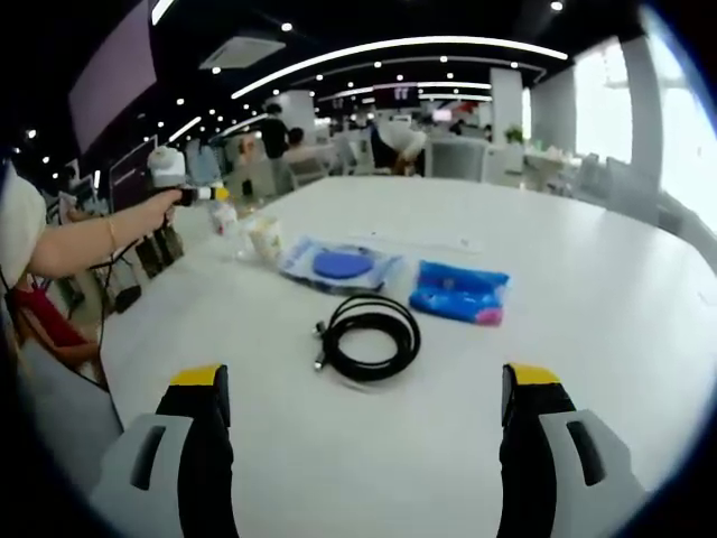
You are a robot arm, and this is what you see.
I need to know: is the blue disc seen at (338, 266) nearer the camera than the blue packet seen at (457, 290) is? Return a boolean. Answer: False
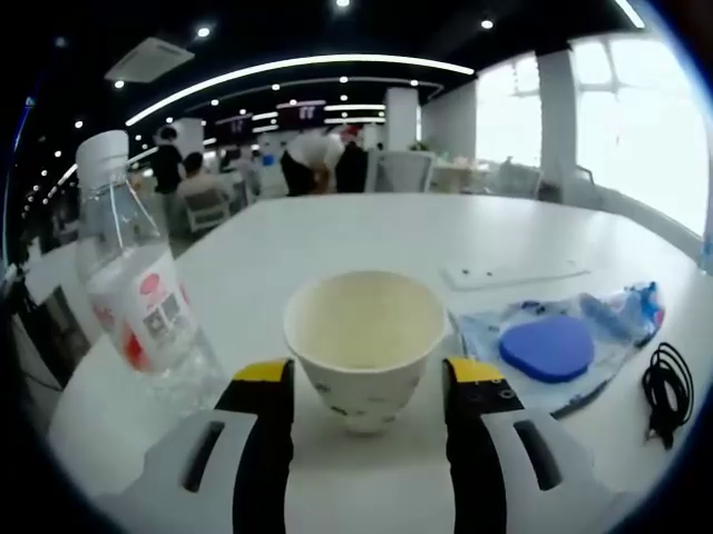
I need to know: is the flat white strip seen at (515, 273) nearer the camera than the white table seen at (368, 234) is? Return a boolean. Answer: True
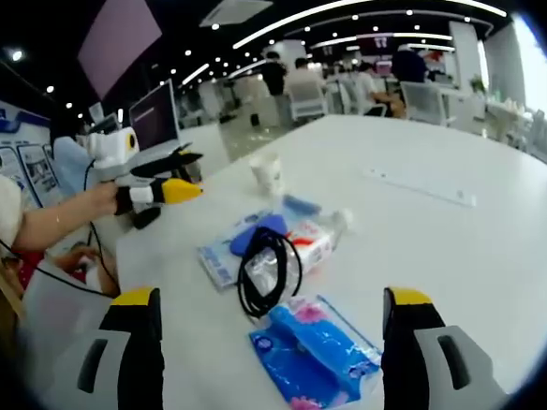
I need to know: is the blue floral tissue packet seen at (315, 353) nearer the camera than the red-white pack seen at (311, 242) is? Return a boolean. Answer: True
